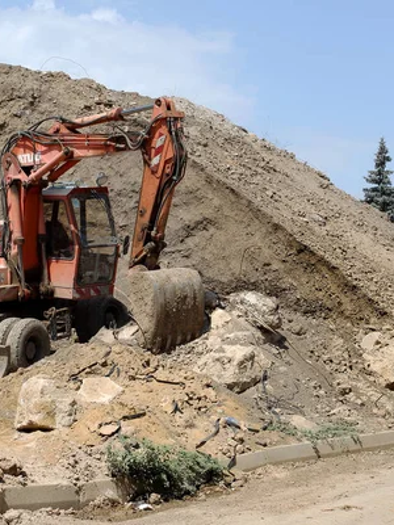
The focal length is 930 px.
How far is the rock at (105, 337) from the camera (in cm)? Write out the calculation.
Edge pixels: (90, 338), (117, 342)
True size ≈ 39.1 cm
Size in pixels = √((117 - 90)² + (342 - 338)²) = 27 px
Distance = focal length × true size / size in pixels = 930 × 39.1 / 27 = 1346.8 cm
